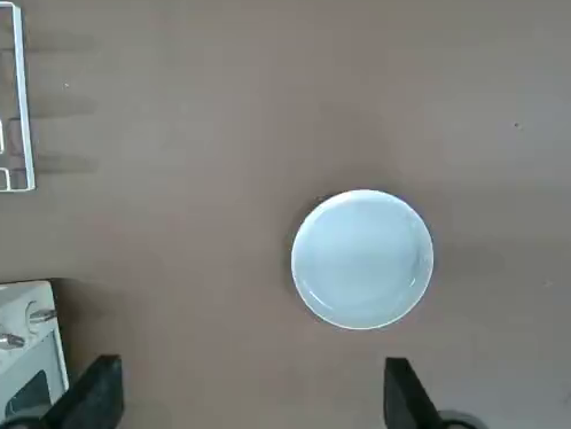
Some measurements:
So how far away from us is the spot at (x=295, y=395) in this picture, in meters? Somewhere near 0.618m.
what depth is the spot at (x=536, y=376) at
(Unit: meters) Looks like 0.627m.
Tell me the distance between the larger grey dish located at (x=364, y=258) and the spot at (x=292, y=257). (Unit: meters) approx 0.096m
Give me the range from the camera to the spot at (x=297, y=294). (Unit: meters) That's 0.601m.
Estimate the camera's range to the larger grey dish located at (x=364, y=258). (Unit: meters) It's about 0.593m away.
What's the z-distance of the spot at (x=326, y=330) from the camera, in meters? 0.609m from the camera.
